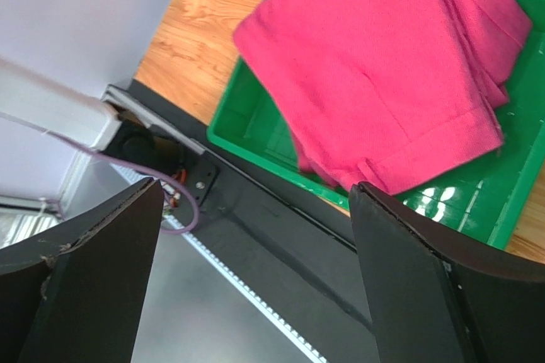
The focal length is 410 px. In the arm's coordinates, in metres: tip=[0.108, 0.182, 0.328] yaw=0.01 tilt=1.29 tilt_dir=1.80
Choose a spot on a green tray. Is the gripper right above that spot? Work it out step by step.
Green tray: pixel (472, 198)
Spot straight below the gripper: (459, 248)
Gap right in the picture ≈ 0.020 m
Gap up in the picture ≈ 0.046 m
Picture right, in the arm's axes = (cos(yaw), sin(yaw)) = (cos(0.01), sin(0.01)) = (1.000, 0.010)
Picture up, in the arm's axes = (-sin(yaw), cos(yaw)) = (-0.010, 1.000)
Move = gap right × picture right + gap up × picture up = 0.020 × (1.000, 0.010) + 0.046 × (-0.010, 1.000) = (0.020, 0.046) m
New position = tip + move = (0.108, 0.182) + (0.020, 0.046) = (0.128, 0.228) m
Distance to move = √(0.020² + 0.046²) = 0.050 m
Lined up (within 0.02 m)? 0.050 ≥ 0.02, so no
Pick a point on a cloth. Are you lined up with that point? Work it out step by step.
Cloth: pixel (380, 43)
Spot straight below the gripper: (459, 248)
Gap right in the picture ≈ -0.030 m
Gap up in the picture ≈ 0.206 m
Picture right, in the arm's axes = (cos(yaw), sin(yaw)) = (cos(0.01), sin(0.01)) = (1.000, 0.010)
Picture up, in the arm's axes = (-sin(yaw), cos(yaw)) = (-0.010, 1.000)
Move = gap right × picture right + gap up × picture up = -0.030 × (1.000, 0.010) + 0.206 × (-0.010, 1.000) = (-0.032, 0.206) m
New position = tip + move = (0.108, 0.182) + (-0.032, 0.206) = (0.076, 0.388) m
Distance to move = √((-0.032)² + 0.206²) = 0.208 m
Lined up (within 0.02 m)? 0.208 ≥ 0.02, so no
